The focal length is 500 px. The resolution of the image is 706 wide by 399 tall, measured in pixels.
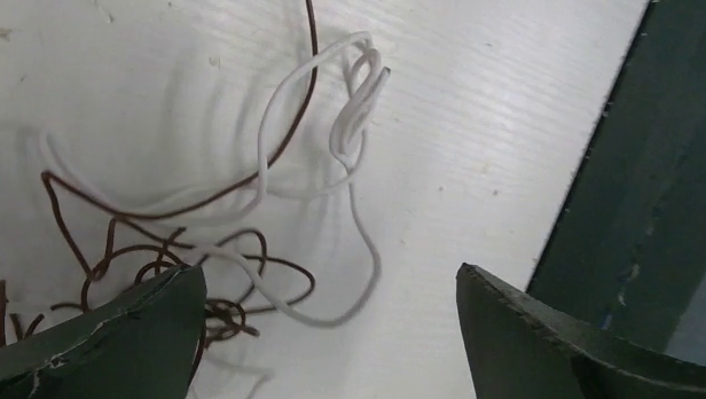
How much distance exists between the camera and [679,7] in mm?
233

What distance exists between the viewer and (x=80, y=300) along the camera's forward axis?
0.17 meters

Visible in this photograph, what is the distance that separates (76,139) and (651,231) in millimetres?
281

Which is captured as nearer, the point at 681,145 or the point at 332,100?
the point at 332,100

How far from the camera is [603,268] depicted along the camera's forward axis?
270mm

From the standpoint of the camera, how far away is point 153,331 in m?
0.10

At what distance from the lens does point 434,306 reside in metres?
0.23

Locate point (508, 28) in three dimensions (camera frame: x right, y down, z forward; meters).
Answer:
(0.062, -0.068, 0.202)

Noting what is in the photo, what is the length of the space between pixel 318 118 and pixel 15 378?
0.14m

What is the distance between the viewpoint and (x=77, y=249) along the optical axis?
0.16 m

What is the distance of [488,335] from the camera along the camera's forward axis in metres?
0.12

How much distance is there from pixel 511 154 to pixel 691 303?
0.617ft

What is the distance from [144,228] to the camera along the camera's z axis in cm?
17.1

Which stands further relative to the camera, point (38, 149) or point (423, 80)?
point (423, 80)

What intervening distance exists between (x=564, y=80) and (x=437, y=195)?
7.6 centimetres

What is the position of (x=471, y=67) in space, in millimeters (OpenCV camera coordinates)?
(47, -52, 201)

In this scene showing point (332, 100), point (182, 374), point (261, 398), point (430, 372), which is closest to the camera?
point (182, 374)
